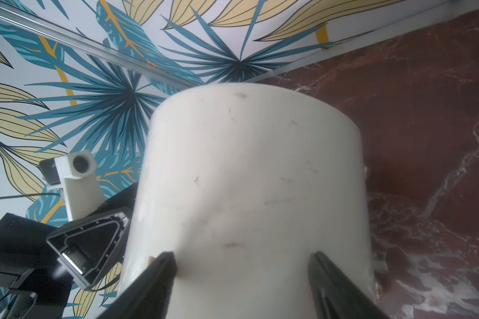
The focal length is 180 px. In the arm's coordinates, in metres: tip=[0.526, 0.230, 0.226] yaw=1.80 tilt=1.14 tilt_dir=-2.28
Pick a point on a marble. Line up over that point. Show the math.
Marble: at (417, 87)
Where the gripper would land: (241, 260)
Gap right in the picture ~ 0.076 m
Gap up in the picture ~ 0.161 m
Picture right, in the arm's axes = (cos(yaw), sin(yaw)) = (cos(1.80), sin(1.80)) = (-0.227, 0.974)
Picture up, in the arm's axes = (-sin(yaw), cos(yaw)) = (-0.974, -0.227)
Move = gap right * picture right + gap up * picture up = 0.076 * (-0.227, 0.974) + 0.161 * (-0.974, -0.227) = (-0.174, 0.037) m
Target = tip + move = (0.526, 0.230) + (-0.174, 0.037) = (0.352, 0.267) m
Distance to move = sqrt((-0.174)**2 + 0.037**2) = 0.178 m
Lined up before moving (within 0.02 m)? 0.178 >= 0.02, so no
